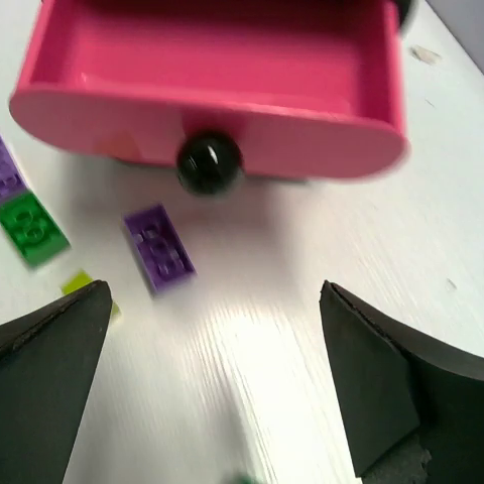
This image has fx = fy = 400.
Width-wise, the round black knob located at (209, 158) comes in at thirty millimetres.
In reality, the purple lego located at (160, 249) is thirty-one millimetres wide.
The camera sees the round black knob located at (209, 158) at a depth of one hundred seventy-five millimetres.
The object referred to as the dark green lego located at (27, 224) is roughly fifty-three millimetres long.
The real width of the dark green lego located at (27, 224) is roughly thirty-one millimetres.
